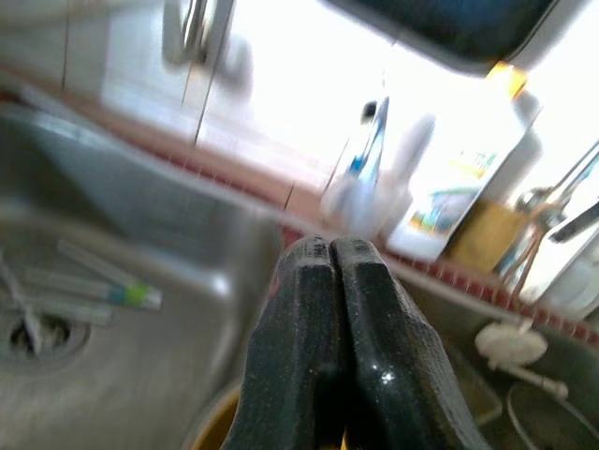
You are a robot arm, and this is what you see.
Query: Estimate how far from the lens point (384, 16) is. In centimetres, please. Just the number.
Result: 39.0
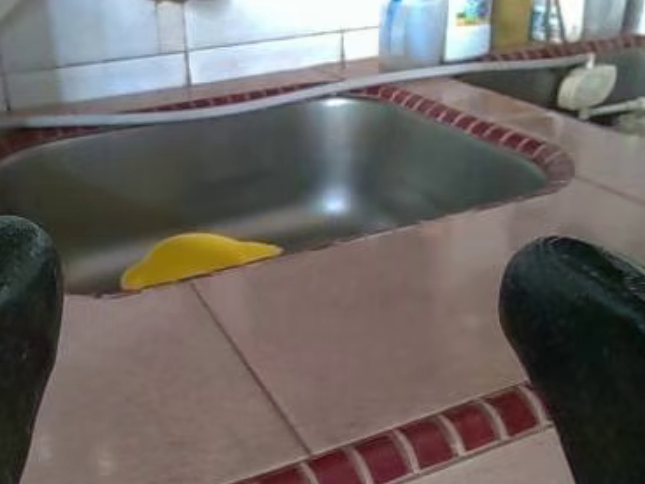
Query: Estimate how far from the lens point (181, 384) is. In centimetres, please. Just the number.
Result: 29.2
